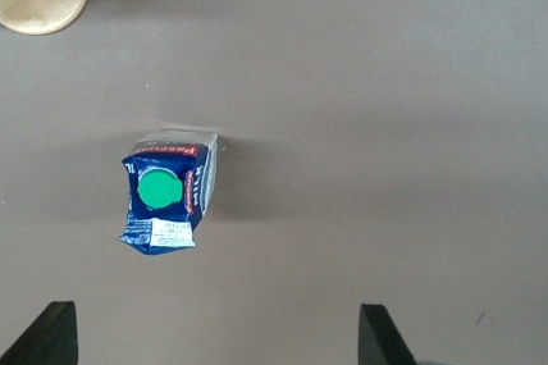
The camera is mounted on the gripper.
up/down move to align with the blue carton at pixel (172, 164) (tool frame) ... 2.6 centimeters up
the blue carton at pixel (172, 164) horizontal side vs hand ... Left
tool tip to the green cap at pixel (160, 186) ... 24.8 centimeters
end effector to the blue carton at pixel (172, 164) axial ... 25.0 centimeters
